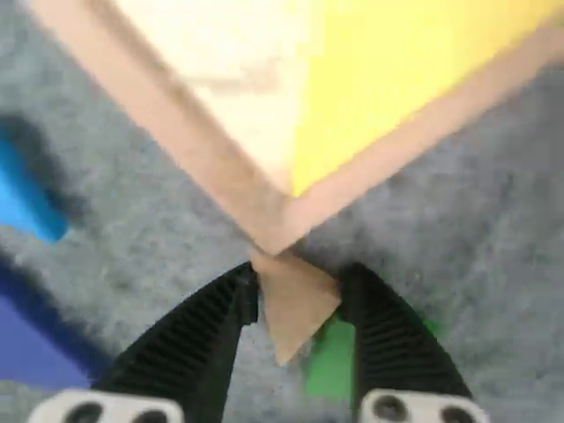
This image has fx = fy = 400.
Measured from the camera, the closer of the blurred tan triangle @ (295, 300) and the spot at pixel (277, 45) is the spot at pixel (277, 45).
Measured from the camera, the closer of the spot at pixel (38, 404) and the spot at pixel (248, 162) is the spot at pixel (248, 162).
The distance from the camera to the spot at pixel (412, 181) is eleven centimetres.
